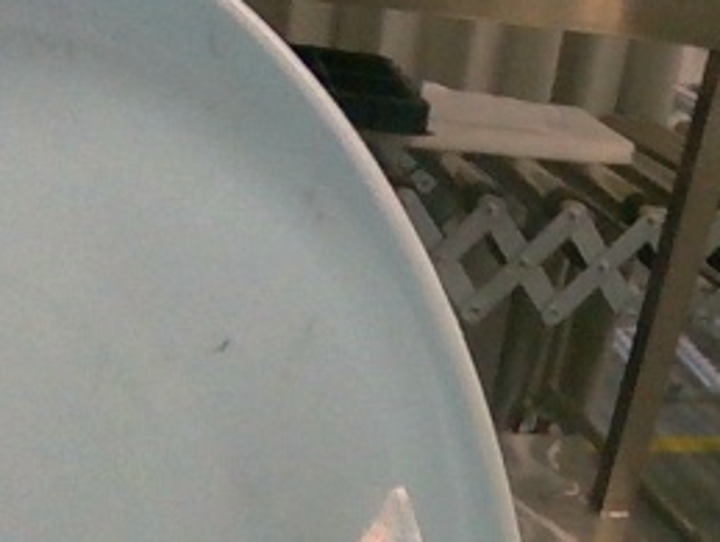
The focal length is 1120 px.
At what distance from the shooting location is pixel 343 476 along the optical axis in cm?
10.7

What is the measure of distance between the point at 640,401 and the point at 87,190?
1180 millimetres

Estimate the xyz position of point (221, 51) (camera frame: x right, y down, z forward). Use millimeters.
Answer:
(-13, -21, 112)

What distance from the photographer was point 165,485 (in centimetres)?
12.3

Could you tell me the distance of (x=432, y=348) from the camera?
9.9 centimetres

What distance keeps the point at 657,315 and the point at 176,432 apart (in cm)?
114.3

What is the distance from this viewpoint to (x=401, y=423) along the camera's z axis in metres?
0.10

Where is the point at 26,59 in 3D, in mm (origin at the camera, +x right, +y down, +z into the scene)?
(-39, -24, 136)

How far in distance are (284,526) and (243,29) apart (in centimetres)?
4.8

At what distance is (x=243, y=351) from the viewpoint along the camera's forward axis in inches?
4.58

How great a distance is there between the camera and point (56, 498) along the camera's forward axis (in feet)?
0.42

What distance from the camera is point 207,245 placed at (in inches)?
4.79

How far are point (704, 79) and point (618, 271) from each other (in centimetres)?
39.9

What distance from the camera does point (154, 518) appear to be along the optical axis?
123mm

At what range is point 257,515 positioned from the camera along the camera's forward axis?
11.1cm

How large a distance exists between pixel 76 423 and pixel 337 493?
0.122 ft

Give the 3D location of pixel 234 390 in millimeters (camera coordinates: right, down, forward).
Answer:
(-13, 13, 117)

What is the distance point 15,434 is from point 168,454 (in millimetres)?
21
